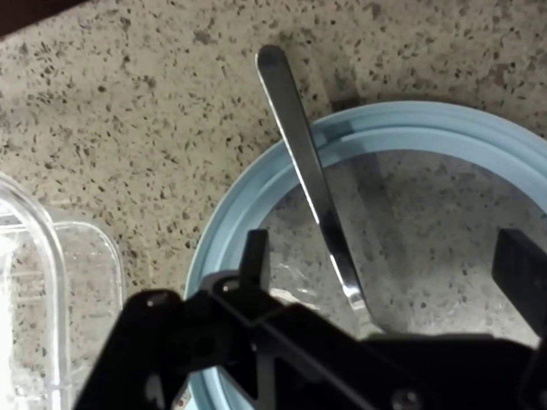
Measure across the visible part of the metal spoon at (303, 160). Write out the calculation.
Actual size ≈ 12.4 cm
Endpoints: (265, 45), (354, 311)
Apparent size = sqrt((354 - 265)^2 + (311 - 45)^2) = 280 px
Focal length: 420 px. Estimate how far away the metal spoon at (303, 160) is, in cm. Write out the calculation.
Depth = focal length * actual size / apparent size = 420 * 12.4 / 280 = 18.6 cm
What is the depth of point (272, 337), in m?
0.090
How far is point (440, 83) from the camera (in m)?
0.187
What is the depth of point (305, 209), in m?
0.193
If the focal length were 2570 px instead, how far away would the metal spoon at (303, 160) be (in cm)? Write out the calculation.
Depth = focal length * actual size / apparent size = 2570 * 12.4 / 280 = 113.8 cm
